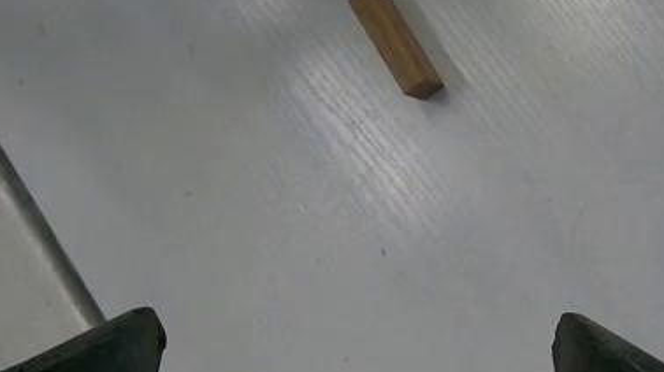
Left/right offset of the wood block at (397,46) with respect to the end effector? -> right: 0.5 inches
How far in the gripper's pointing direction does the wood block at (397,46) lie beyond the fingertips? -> about 8.5 inches
